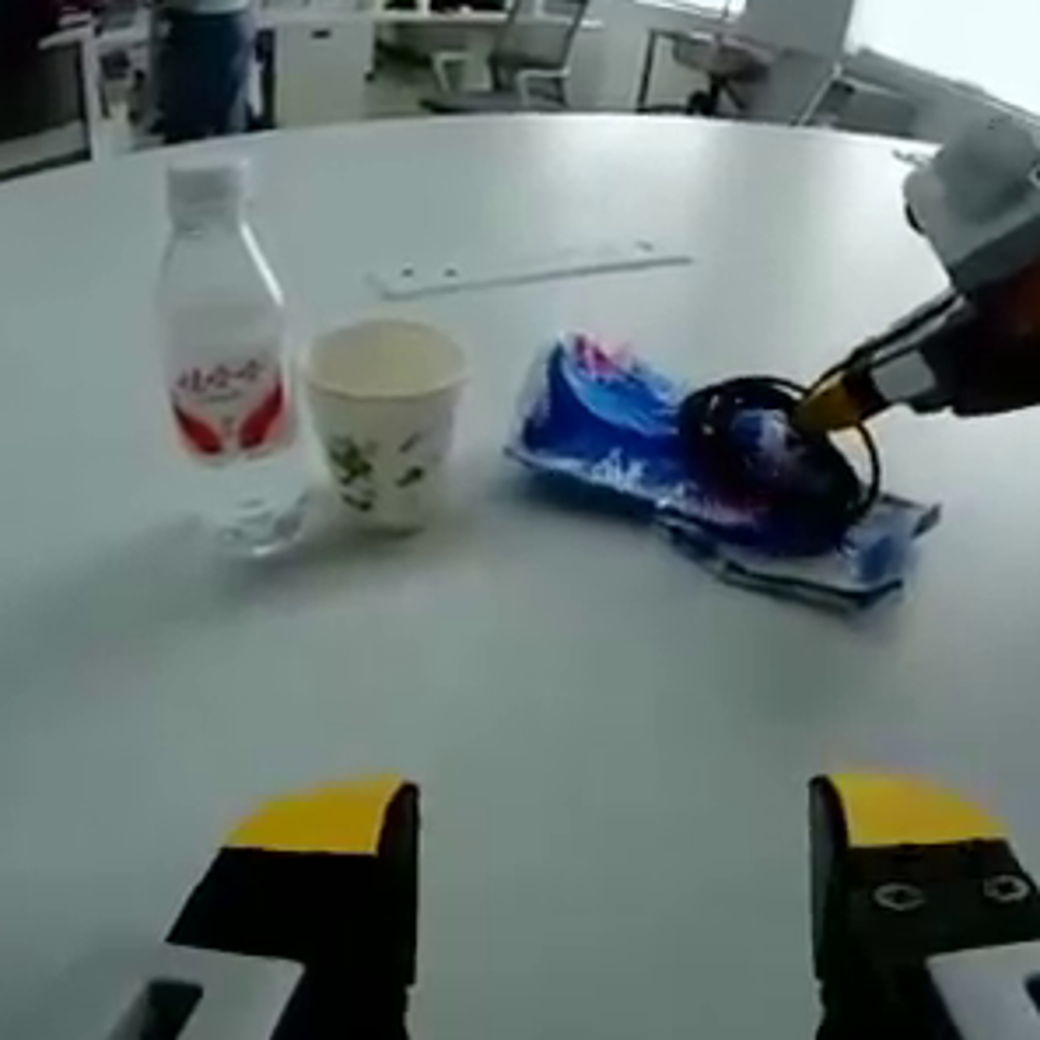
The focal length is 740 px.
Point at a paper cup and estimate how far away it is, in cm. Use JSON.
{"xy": [358, 404], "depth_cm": 28.4}
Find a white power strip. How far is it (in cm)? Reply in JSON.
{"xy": [442, 274], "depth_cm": 56.1}
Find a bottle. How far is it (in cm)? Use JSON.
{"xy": [232, 404], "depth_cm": 25.3}
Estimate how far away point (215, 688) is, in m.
0.247
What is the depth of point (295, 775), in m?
0.228
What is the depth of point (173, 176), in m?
0.209
